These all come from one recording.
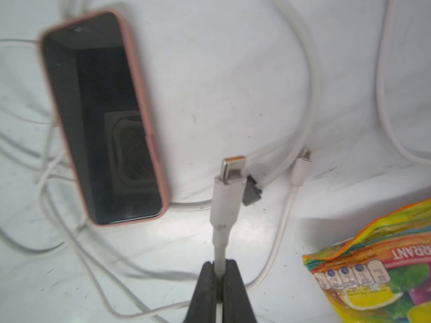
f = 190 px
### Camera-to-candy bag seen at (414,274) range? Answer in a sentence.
It's about 0.107m away.

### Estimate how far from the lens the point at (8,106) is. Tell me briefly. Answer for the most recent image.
About 0.186m from the camera.

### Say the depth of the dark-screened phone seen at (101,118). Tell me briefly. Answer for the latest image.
Somewhere near 0.149m.

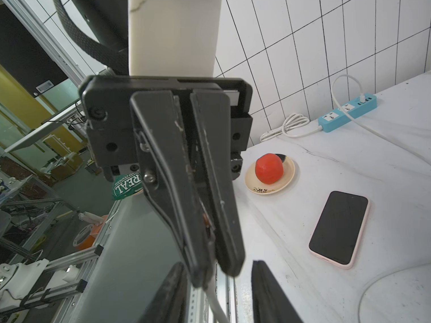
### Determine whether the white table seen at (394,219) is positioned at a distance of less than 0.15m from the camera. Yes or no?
no

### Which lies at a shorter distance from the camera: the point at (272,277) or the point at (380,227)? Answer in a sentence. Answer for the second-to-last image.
The point at (380,227) sits closer.

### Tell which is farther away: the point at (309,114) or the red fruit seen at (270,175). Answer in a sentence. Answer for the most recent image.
The farther one is the point at (309,114).

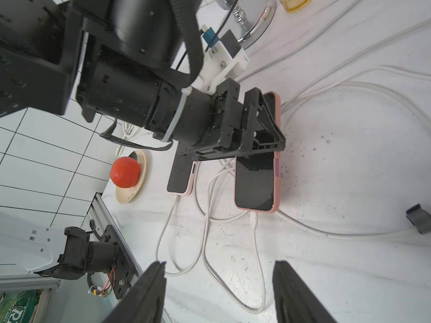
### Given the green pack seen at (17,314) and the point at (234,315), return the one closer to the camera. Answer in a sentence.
It looks like the point at (234,315) is nearer.

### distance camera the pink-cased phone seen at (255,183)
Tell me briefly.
Around 0.238m.

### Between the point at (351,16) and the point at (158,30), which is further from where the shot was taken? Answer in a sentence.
The point at (351,16), it's more distant.

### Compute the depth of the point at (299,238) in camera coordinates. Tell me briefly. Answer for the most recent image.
Somewhere near 0.239m.

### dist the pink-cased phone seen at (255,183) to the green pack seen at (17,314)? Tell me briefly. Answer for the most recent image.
Best guess: 0.896m.

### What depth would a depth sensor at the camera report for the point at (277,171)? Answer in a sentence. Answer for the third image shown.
That's 0.225m.

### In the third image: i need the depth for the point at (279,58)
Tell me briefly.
0.357m, roughly.

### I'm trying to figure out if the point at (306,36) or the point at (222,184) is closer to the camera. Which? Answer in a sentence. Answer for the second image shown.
That would be the point at (222,184).

